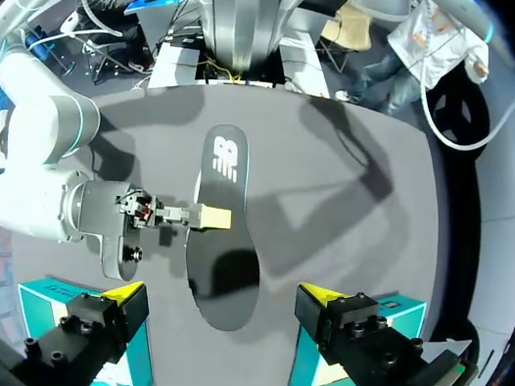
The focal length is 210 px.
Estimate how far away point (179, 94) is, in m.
0.518
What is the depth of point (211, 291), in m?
0.231
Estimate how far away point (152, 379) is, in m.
0.422
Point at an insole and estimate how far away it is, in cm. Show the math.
Position in the image: (224, 232)
Opposite edges: (190, 227), (248, 227)
Apparent size = 248 − 190 = 58 px
Actual size ≈ 6.8 cm
Distance = focal length × actual size ÷ apparent size = 210 × 6.8 ÷ 58 = 24.6 cm
